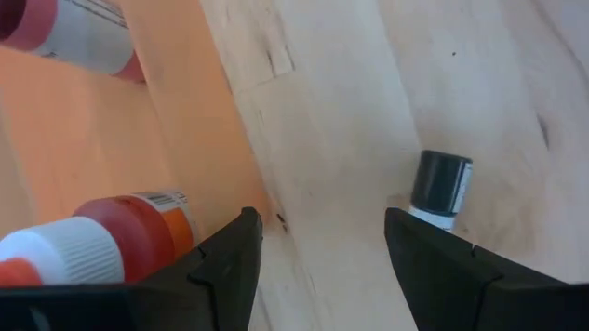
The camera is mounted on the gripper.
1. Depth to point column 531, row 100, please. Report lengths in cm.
11.9
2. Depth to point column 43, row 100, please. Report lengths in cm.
20.2
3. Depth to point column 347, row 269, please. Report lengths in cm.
14.5
